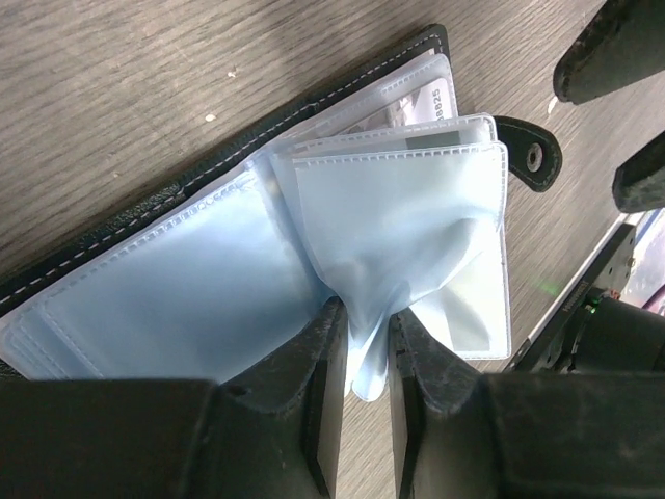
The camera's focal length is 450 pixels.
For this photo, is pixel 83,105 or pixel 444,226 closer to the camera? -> Pixel 83,105.
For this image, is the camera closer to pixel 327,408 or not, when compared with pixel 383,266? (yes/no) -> Yes.
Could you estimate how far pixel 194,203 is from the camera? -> Around 10.9 centimeters.
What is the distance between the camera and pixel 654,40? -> Around 10.4 centimeters.
